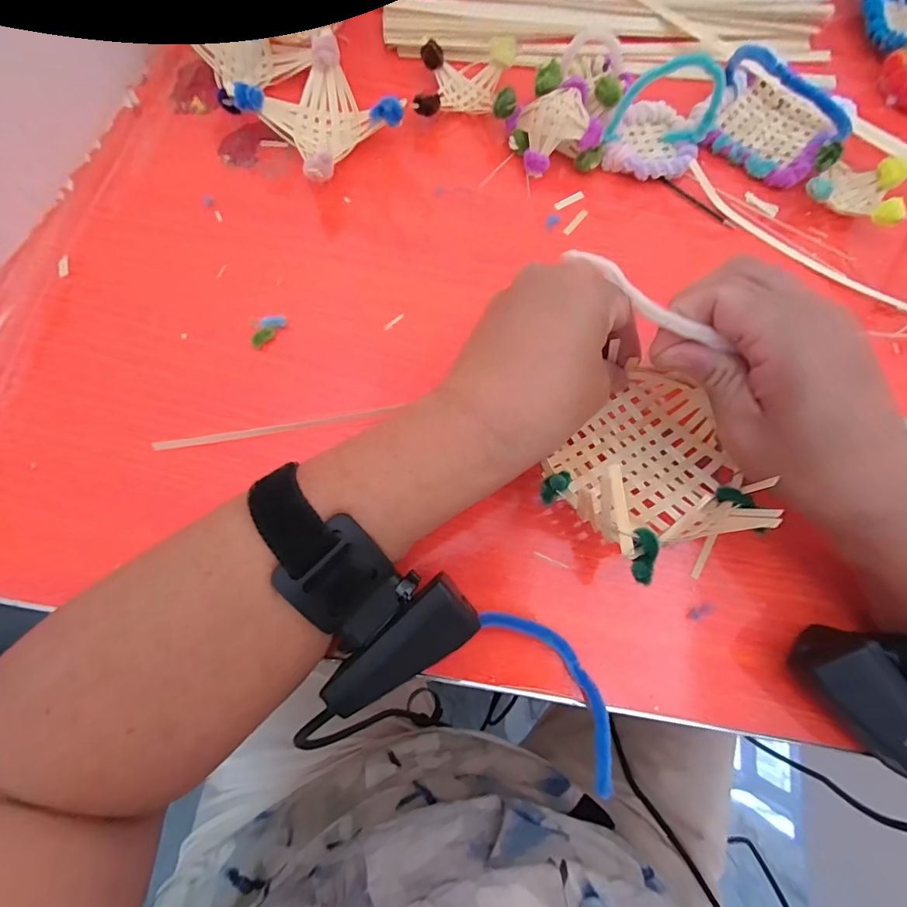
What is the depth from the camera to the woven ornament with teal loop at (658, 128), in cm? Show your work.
Edge pixels: (705, 53), (629, 175)
Real span across the line of sight ≈ 9.6 cm
Apparent span = √((705 - 629)² + (175 - 53)²) = 144 px
Focal length ≈ 430 px
Depth = focal length × real span / apparent span = 430 × 9.6 / 144 = 28.7 cm
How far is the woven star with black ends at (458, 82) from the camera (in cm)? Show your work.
Edge pixels: (420, 54), (516, 54)
Real span across the line of sight ≈ 7.0 cm
Apparent span = 516 - 420 = 96 px
Depth = focal length × real span / apparent span = 430 × 7.0 / 96 = 31.4 cm
